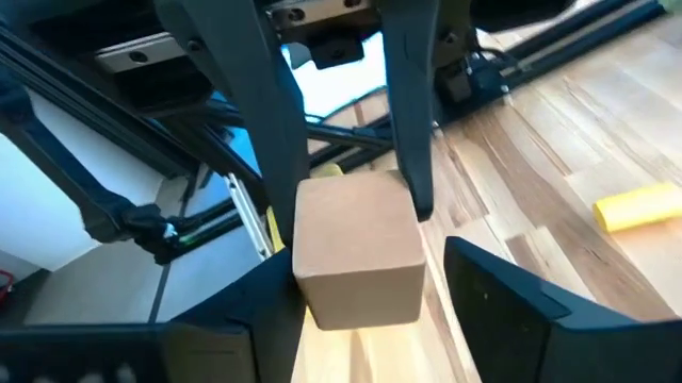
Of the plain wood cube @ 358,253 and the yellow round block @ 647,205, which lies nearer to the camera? The plain wood cube.
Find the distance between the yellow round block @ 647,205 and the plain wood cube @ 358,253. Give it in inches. 14.2 inches.
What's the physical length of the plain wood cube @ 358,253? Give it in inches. 1.8 inches.
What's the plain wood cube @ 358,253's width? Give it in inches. 1.2 inches.
